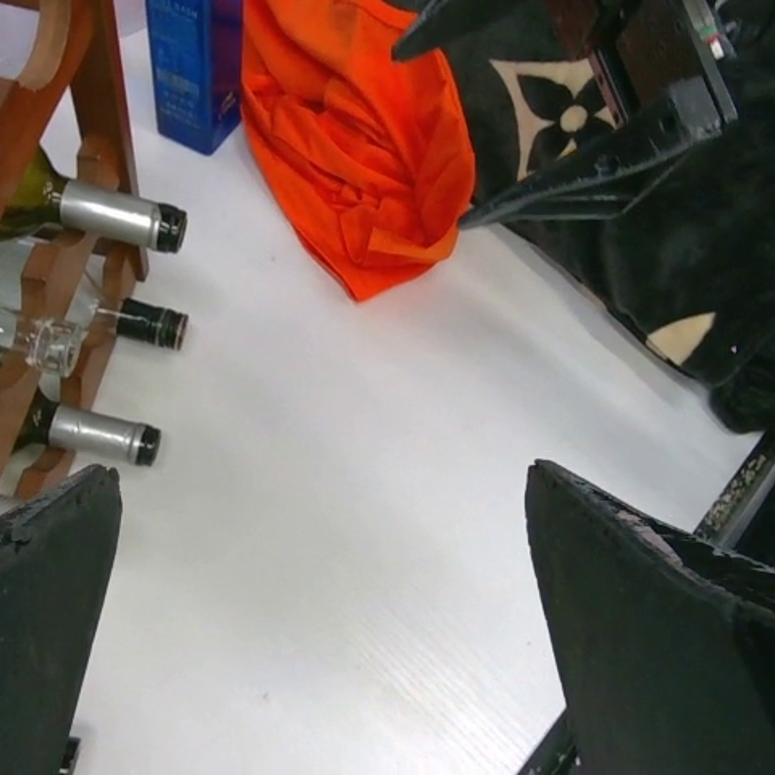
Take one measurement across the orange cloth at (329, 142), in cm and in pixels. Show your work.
Real size ≈ 18.5 cm
Edges: (259, 163), (461, 105)
Size in the image = √((461 - 259)² + (163 - 105)²) = 210 px
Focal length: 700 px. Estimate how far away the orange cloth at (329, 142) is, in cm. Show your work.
Depth = focal length × real size / size in the image = 700 × 18.5 / 210 = 61.7 cm
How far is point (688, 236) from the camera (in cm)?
52.0
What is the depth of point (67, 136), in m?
0.633
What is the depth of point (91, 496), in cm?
12.9
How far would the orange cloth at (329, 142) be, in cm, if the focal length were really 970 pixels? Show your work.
Depth = focal length × real size / size in the image = 970 × 18.5 / 210 = 85.5 cm
